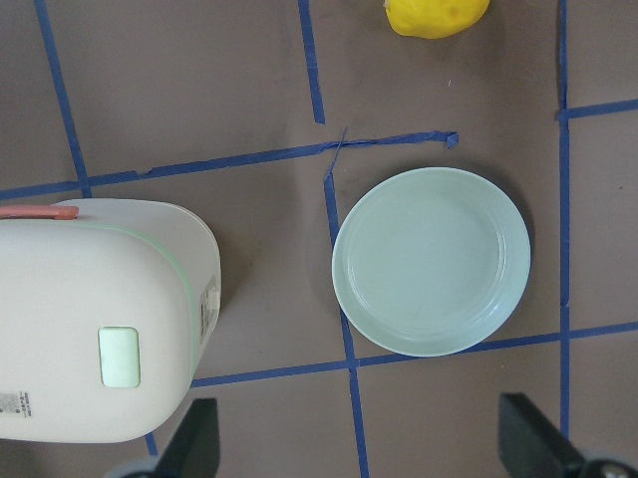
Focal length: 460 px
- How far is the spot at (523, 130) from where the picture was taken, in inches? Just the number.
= 18.0
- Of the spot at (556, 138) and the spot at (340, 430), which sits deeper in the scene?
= spot at (340, 430)
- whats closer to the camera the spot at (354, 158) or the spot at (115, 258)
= spot at (115, 258)
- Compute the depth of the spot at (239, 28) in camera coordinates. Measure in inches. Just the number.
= 17.0
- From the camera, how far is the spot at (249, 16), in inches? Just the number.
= 16.9
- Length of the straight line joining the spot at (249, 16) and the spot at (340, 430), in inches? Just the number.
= 17.9
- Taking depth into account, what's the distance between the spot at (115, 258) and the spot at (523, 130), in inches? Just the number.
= 15.3
